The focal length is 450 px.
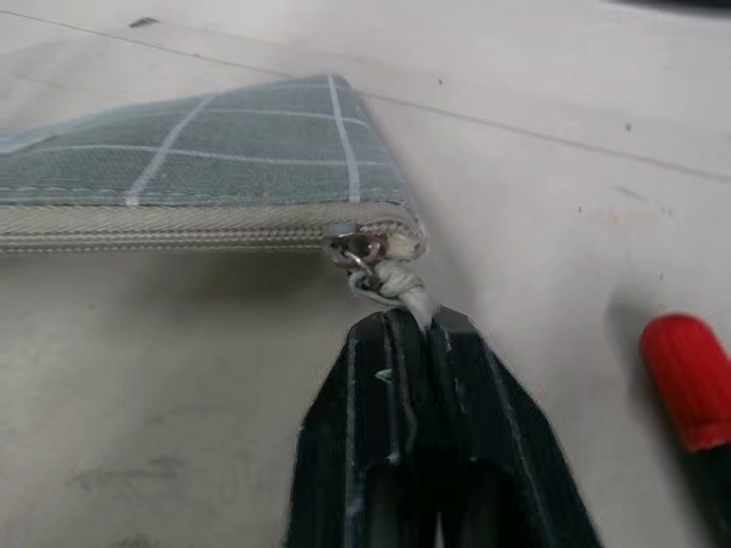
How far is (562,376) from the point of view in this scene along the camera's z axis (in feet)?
0.387

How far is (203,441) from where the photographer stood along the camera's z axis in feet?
0.376

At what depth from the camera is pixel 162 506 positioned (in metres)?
0.108

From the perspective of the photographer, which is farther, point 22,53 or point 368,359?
point 22,53

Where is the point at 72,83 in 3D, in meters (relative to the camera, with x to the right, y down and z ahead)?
(-0.135, -0.089, 0.209)

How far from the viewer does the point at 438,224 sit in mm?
149

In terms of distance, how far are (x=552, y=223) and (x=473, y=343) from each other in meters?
0.090

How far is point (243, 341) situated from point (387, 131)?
0.100m

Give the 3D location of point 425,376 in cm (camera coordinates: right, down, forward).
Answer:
(1.0, 1.6, 7.1)

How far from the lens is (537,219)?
0.148 metres

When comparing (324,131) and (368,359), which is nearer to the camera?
(368,359)

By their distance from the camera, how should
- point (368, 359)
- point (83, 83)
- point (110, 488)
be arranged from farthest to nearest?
1. point (83, 83)
2. point (110, 488)
3. point (368, 359)

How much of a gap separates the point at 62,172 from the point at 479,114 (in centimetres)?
14.6

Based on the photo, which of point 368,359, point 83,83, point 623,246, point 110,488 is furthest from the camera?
point 83,83

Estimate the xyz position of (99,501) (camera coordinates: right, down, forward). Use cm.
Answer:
(-6.4, 5.6, 10.9)

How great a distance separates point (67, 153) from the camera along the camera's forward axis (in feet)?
0.325

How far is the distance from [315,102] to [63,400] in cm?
12.1

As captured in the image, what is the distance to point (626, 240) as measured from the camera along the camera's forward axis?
14.2 centimetres

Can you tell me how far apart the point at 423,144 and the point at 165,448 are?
133mm

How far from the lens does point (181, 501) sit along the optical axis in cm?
10.8

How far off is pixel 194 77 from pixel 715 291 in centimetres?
21.6

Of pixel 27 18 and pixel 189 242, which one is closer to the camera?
pixel 189 242

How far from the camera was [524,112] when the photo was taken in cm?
17.8
